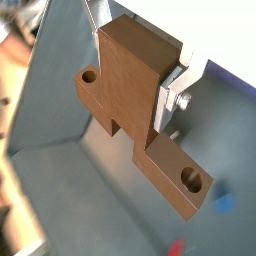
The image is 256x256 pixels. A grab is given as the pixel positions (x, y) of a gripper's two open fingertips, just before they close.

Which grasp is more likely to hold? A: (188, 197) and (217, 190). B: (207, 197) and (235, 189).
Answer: B

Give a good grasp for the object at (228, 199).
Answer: [[218, 183], [226, 213]]

